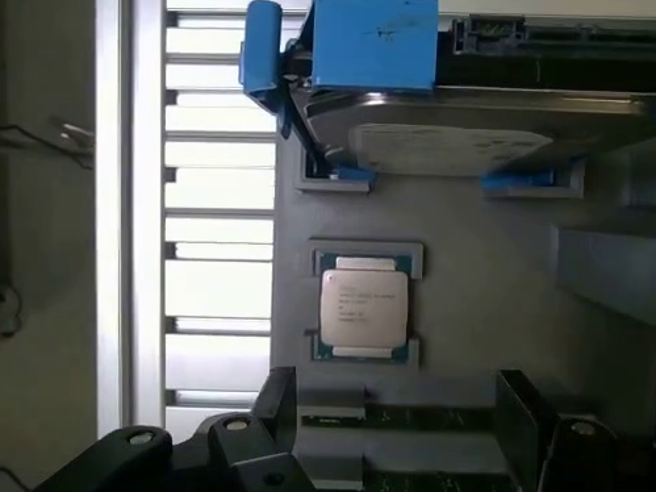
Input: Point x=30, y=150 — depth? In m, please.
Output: roughly 0.529 m
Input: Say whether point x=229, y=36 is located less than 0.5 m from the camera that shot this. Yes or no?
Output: yes
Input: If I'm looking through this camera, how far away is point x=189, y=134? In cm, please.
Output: roughly 27.5 cm
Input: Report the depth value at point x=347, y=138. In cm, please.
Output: roughly 16.2 cm
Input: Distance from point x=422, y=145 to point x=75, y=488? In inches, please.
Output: roughly 5.3 in
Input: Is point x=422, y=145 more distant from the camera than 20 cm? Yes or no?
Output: no
